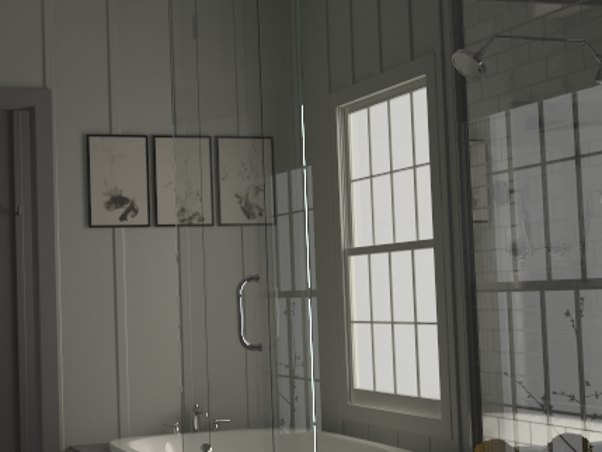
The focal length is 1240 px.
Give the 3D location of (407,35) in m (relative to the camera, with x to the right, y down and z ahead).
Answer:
(0.30, -0.54, 3.52)

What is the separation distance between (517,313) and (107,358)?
9.62 ft

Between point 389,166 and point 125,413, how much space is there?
3.01m

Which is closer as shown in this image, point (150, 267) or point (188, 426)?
point (188, 426)

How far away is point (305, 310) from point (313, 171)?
38cm

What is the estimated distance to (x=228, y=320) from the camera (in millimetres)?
3964

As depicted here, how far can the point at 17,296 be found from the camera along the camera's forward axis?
7167mm

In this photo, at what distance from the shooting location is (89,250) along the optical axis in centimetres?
604

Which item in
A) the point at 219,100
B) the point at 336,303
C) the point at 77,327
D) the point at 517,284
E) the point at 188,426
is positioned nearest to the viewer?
the point at 336,303

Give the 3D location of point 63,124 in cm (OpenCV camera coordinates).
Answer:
(-116, -50, 603)

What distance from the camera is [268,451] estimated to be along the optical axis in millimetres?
3650

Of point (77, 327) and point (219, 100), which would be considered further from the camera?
point (77, 327)

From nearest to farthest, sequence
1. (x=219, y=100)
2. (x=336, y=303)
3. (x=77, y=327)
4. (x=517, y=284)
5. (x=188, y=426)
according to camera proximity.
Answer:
(x=336, y=303)
(x=517, y=284)
(x=219, y=100)
(x=188, y=426)
(x=77, y=327)

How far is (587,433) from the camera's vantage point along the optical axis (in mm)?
3664

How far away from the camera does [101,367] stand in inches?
237

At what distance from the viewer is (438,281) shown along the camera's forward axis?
351cm

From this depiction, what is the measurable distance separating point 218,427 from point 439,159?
1203 millimetres

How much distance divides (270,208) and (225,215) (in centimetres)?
39

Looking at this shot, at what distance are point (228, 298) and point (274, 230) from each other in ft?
1.51

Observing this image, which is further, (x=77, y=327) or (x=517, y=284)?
(x=77, y=327)

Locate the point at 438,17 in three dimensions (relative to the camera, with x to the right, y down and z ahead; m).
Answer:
(0.39, -0.60, 3.56)

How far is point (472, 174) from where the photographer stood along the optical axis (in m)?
3.57

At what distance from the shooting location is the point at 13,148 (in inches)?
284
